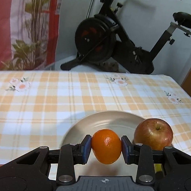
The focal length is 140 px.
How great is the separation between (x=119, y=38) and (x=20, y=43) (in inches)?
32.34

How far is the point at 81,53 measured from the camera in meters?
1.381

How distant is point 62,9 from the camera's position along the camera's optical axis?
1.131m

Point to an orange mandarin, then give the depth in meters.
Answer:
(106, 146), 0.131 meters

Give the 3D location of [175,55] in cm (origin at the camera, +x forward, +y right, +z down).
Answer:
(108.0, 73.7, -39.2)

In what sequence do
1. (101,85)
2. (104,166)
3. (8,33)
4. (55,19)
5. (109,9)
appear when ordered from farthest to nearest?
(109,9) → (55,19) → (8,33) → (101,85) → (104,166)

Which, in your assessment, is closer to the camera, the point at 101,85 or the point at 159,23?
the point at 101,85

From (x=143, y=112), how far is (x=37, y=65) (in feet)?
2.467

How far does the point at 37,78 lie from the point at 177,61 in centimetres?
122.8

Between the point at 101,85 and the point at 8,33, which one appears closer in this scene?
the point at 101,85

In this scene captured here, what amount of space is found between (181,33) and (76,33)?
3.321 ft

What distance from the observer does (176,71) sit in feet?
3.766

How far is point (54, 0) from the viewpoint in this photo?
661mm

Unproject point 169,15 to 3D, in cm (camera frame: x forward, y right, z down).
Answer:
(94.6, 64.8, -74.4)

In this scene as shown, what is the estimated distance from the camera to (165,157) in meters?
0.076

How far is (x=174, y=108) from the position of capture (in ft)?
1.106

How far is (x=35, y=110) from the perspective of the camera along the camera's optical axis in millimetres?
253

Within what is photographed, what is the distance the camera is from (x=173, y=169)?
55mm
